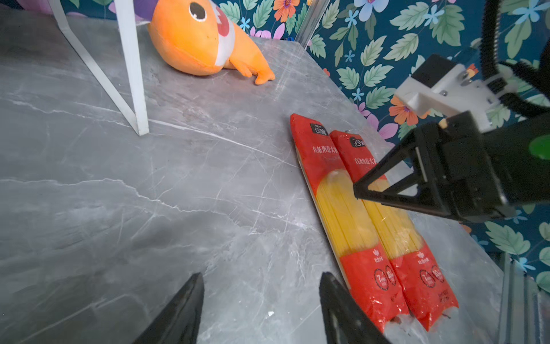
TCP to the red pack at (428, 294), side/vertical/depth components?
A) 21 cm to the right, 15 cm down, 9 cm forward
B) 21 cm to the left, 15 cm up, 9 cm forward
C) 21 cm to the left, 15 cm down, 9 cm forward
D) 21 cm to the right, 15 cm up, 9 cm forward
A) 21 cm to the right, 15 cm down, 9 cm forward
